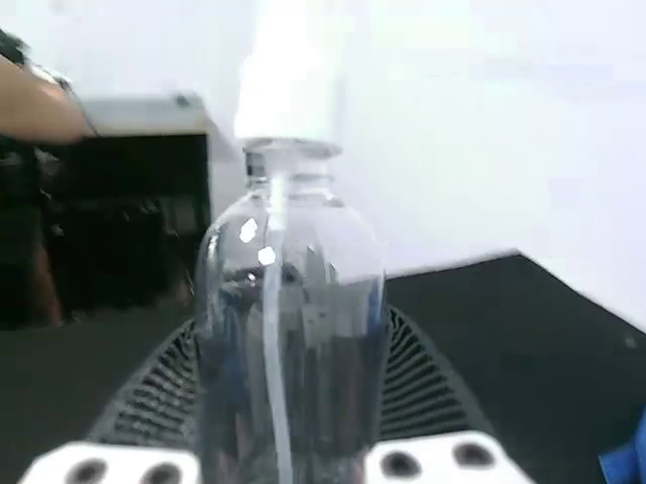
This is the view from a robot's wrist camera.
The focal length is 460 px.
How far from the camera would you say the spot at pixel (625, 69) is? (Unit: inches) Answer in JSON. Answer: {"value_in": 16.1}
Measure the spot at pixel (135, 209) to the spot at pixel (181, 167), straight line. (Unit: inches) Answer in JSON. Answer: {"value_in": 8.5}
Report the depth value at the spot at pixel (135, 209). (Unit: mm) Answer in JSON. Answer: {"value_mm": 1607}
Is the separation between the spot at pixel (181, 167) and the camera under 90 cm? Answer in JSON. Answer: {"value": false}
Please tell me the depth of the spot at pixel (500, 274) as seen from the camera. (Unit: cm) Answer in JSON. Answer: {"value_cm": 50.8}
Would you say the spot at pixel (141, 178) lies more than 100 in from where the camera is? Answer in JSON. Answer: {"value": false}
